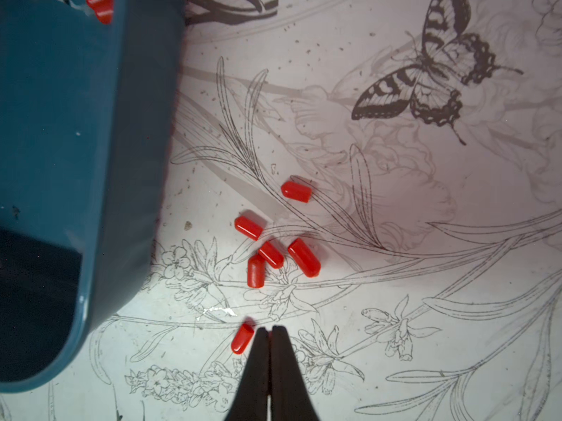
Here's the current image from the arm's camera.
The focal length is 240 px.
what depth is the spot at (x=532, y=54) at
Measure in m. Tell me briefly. Maybe 0.137 metres.
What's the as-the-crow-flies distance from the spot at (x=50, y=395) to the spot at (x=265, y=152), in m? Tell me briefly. roughly 0.246 metres
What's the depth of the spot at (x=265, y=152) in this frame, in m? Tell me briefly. Approximately 0.153 metres.
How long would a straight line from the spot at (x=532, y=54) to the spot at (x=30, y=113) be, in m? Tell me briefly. It comes to 0.322 metres.
